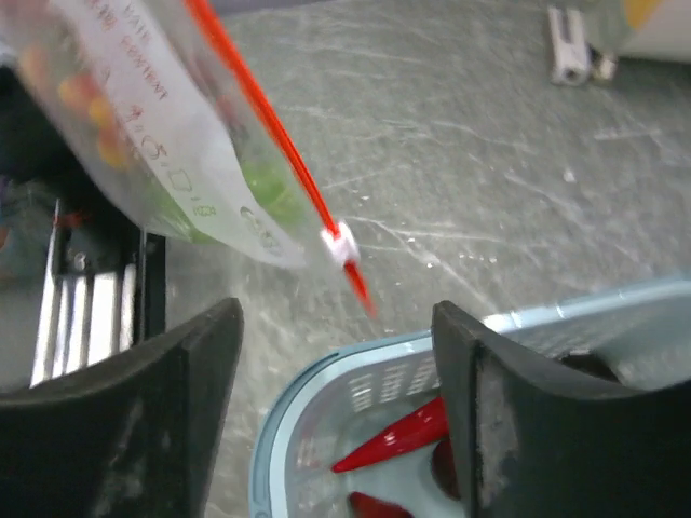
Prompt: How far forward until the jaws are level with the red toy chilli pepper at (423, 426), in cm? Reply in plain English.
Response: The approach depth from the fingertips to the red toy chilli pepper at (423, 426) is about 2.3 cm.

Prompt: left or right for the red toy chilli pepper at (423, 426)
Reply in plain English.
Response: The red toy chilli pepper at (423, 426) lies to the gripper's right.

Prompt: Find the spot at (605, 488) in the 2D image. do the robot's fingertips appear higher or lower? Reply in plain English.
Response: The robot's fingertips are higher in the 2D image.

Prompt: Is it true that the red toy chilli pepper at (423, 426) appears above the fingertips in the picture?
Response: No.

